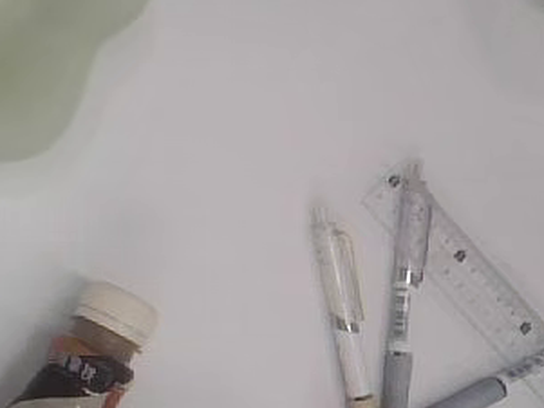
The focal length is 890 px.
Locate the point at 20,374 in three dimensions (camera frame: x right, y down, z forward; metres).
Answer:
(-0.107, 0.073, 0.368)

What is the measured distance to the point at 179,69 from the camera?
0.410 m

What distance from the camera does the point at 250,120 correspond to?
42.1 cm

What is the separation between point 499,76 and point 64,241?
0.784ft

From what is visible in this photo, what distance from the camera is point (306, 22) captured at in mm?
437

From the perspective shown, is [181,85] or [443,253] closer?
[181,85]

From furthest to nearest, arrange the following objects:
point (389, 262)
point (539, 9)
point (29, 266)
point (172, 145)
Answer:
point (539, 9)
point (389, 262)
point (172, 145)
point (29, 266)

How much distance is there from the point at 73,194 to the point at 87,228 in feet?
0.054

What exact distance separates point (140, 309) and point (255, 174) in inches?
3.85

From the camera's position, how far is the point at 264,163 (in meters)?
0.422

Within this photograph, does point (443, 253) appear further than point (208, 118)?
Yes

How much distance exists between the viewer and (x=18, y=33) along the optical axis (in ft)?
1.226

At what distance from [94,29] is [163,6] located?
0.224 feet

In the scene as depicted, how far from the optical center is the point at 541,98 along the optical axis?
1.588 ft

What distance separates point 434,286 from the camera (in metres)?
0.446

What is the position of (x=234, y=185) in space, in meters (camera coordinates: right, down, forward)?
(-0.018, -0.009, 0.415)

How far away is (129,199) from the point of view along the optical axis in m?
0.394

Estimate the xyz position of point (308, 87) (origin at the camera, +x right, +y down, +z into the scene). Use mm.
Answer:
(17, -55, 434)

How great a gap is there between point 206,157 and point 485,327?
0.163 m

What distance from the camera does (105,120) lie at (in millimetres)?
394

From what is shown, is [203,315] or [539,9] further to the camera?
[539,9]

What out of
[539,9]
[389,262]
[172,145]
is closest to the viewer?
[172,145]

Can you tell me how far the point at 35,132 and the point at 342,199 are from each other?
0.161 m
